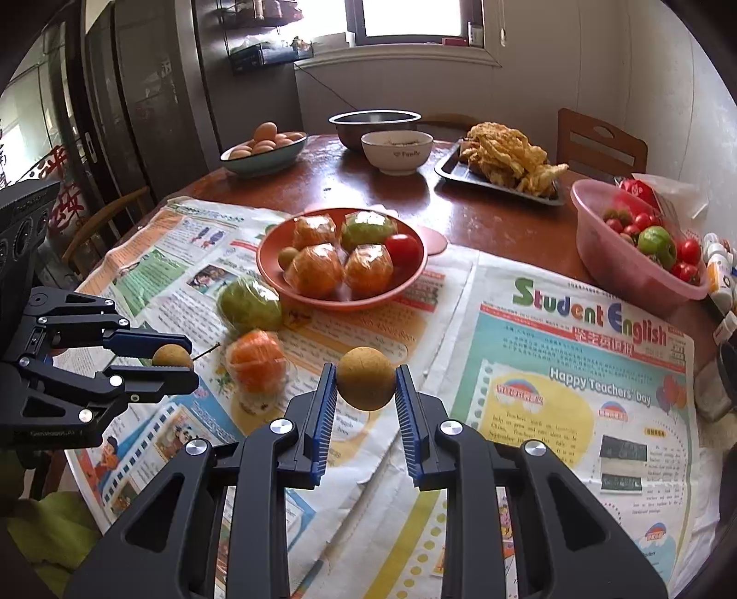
pixel <223, 82> / pixel <397, 425> distance (inches) ... 42.5
farther item, pixel <251, 415> vs pixel <378, 378> ... pixel <251, 415>
farther from lens, pixel <335, 447> or pixel <223, 82> ... pixel <223, 82>
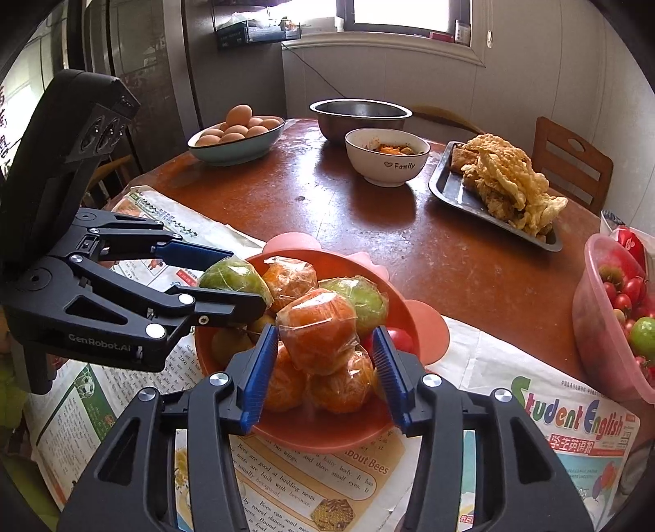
pixel <515, 205> / pixel <142, 303> distance (inches) ... 14.7
farther item, pixel <313, 143> vs pixel <358, 238> ... pixel <313, 143>
farther from lens, pixel <411, 401> or pixel <493, 104> ... pixel <493, 104>
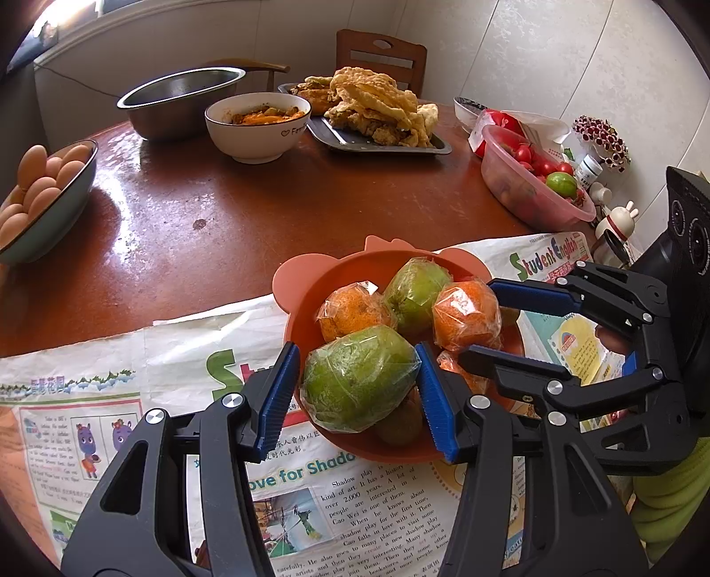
pixel <181, 231> / pixel <182, 86> distance (inches) ... 12.1
farther item, pixel <520, 112> vs pixel <183, 86> ... pixel <520, 112>
farther from lens, pixel <172, 318> or pixel <226, 69> ... pixel <226, 69>
